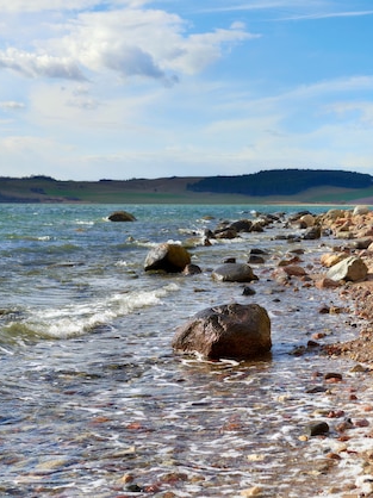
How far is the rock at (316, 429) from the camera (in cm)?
543.0
